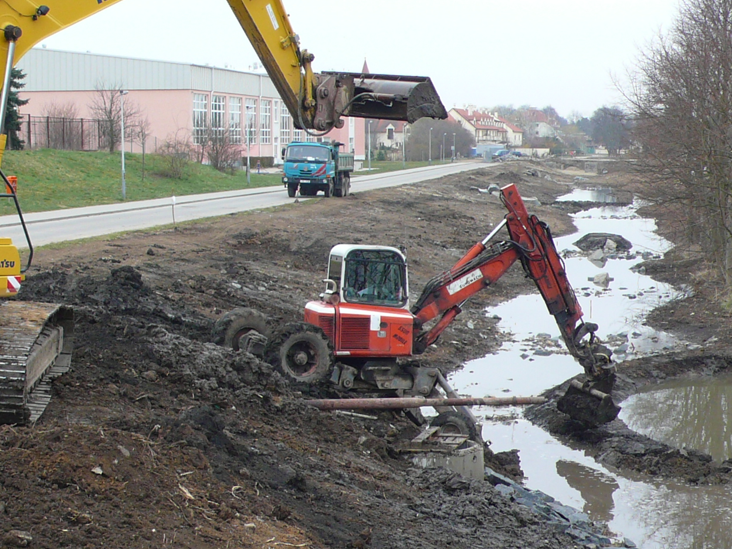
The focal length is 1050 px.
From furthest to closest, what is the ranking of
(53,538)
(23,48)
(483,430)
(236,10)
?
(483,430) > (236,10) > (23,48) > (53,538)

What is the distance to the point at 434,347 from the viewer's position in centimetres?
1981

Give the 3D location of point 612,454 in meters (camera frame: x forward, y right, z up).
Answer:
(13.89, 3.29, -2.41)

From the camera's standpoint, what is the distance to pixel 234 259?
2347 centimetres

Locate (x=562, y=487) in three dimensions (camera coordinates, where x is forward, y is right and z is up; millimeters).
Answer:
(13050, 2469, -2675)

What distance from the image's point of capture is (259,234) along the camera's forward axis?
27267 millimetres

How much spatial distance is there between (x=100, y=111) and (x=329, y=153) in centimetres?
2240

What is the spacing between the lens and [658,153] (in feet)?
92.1

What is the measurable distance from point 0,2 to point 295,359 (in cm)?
558

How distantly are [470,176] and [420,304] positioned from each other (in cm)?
5697

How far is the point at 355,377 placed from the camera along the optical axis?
13168 millimetres

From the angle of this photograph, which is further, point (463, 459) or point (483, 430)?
point (483, 430)

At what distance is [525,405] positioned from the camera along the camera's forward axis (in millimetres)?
13155

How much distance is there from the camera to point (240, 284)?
21.4m

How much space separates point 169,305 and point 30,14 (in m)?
7.57

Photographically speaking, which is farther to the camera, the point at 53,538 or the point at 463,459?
the point at 463,459

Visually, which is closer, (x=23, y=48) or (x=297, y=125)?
(x=23, y=48)

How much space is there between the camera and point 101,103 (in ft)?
203

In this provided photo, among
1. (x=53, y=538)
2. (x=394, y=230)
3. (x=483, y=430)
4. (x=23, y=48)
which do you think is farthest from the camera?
(x=394, y=230)

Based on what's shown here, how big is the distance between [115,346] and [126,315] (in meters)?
1.81

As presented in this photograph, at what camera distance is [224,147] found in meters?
58.6

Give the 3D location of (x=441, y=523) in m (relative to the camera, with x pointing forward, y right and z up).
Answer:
(9.27, 0.67, -2.22)

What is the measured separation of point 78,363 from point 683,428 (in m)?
9.71
